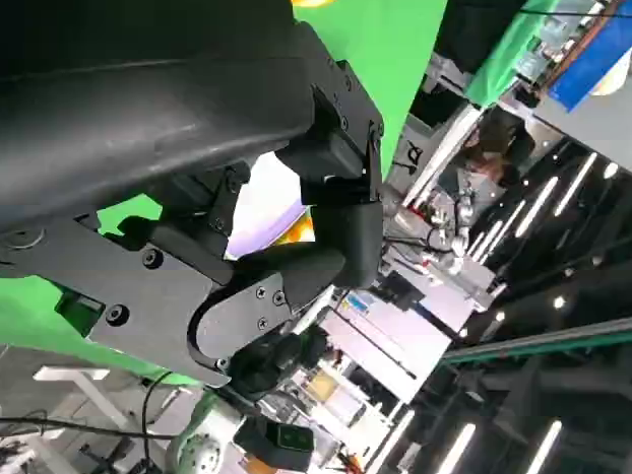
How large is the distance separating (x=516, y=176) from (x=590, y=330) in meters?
1.76

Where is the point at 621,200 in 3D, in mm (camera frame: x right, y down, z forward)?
(3434, -414, 4400)

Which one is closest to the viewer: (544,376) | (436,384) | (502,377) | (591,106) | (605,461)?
(591,106)

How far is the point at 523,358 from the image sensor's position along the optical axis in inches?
170.63

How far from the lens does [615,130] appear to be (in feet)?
3.84

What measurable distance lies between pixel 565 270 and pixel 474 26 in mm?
4464

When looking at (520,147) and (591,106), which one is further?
(520,147)

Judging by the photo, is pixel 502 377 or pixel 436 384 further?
pixel 436 384

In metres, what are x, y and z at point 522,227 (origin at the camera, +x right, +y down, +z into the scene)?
(2.907, -0.129, 5.560)

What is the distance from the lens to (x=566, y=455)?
3.04 m

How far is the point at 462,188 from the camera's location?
8.074 ft

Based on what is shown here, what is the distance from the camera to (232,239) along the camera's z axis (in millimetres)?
389

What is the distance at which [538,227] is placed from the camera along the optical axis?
18.402 feet

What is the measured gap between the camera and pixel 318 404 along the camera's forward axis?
6.666 feet

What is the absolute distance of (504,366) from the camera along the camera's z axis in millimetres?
4555

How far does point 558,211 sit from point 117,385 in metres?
5.33

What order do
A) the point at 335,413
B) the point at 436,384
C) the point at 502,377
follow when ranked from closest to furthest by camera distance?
the point at 335,413
the point at 502,377
the point at 436,384

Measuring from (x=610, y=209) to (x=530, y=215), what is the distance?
1.07m

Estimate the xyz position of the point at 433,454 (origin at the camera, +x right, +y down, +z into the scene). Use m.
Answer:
(1.393, 2.597, 4.684)

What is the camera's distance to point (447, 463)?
4133 millimetres

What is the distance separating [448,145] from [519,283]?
183.66 inches

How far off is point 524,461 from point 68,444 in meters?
3.54

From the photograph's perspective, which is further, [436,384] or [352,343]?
[436,384]
